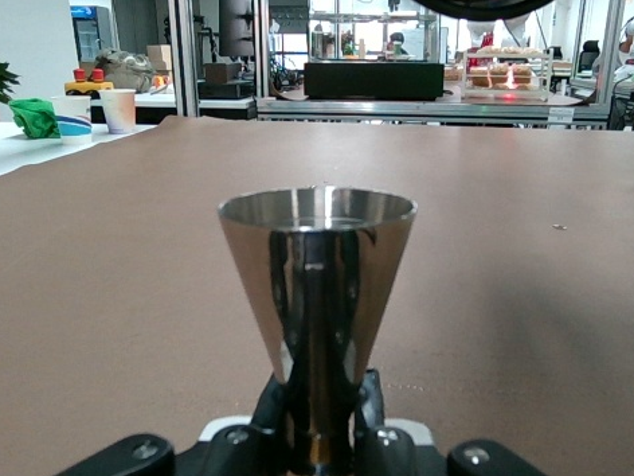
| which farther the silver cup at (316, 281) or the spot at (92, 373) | The spot at (92, 373) |
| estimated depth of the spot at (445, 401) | 246 mm |
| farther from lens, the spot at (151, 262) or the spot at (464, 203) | The spot at (464, 203) |
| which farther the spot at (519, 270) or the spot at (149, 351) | The spot at (519, 270) |
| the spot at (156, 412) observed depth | 246 mm |
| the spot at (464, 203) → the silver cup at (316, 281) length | 492 mm |
